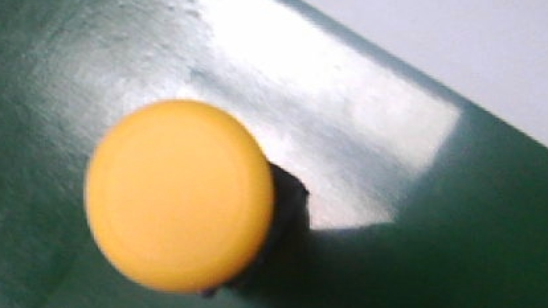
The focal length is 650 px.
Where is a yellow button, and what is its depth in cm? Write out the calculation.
Pixel: (178, 179)
Edges: (179, 101), (179, 291)
Span in pixels = 291 - 101 = 190 px
True span ~ 3.4 cm
Distance from the camera = focal length * true span / span in pixels = 650 * 3.4 / 190 = 11.6 cm
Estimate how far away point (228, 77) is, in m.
0.205
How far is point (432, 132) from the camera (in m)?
0.196
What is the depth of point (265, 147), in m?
0.202
